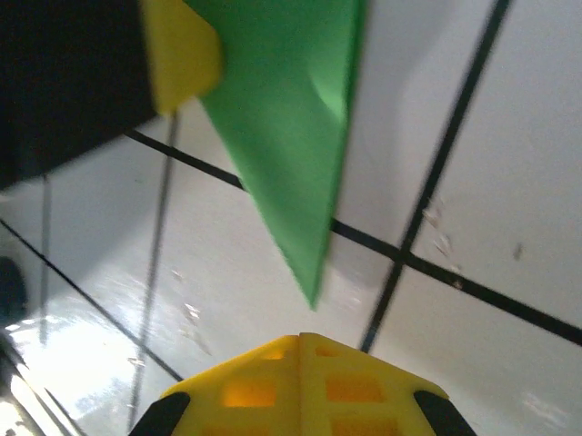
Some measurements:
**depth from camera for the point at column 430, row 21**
8.8 centimeters

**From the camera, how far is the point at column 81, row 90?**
8.5 centimeters

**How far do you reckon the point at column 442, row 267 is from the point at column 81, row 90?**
10.1 centimeters

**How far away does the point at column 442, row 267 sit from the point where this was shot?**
9.5 centimeters

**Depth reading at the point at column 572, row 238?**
7.9 centimeters

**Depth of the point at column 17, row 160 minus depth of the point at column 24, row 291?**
-16.0 centimeters

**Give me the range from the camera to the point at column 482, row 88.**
8.4 centimeters

